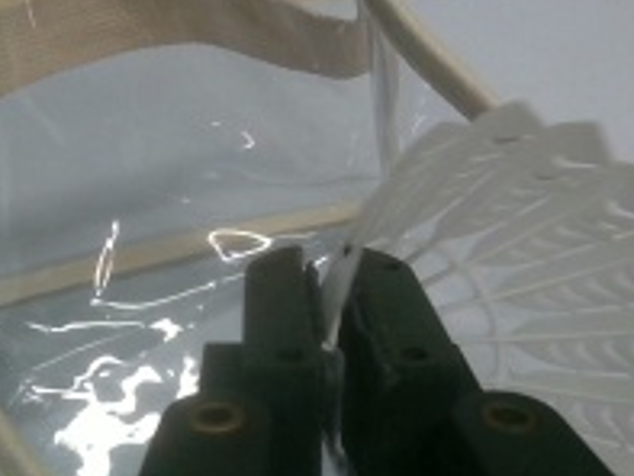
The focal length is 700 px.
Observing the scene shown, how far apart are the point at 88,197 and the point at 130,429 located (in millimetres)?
109

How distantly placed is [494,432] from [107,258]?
27.4 centimetres

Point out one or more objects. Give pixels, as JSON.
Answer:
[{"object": "white feathered shuttlecock", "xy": [555, 255]}]

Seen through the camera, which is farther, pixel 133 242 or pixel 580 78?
pixel 580 78

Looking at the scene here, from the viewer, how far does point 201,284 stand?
32.5 cm

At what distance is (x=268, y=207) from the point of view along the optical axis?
0.35 m

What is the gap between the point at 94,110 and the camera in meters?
0.33

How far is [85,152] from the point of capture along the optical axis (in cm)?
32.5

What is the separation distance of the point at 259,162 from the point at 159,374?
11.6 centimetres

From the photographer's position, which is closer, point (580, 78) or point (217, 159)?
point (217, 159)

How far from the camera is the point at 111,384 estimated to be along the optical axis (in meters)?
0.30

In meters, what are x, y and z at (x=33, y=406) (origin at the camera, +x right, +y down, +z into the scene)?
(-0.123, 0.073, 0.290)

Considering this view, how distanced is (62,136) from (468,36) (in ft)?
0.79

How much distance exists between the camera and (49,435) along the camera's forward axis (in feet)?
0.95

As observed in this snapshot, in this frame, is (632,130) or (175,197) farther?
(632,130)

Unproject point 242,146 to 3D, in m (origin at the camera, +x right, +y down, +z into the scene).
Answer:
(-0.038, -0.046, 0.348)

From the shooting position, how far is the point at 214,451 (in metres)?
0.07

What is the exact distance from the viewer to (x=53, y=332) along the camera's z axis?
0.30m
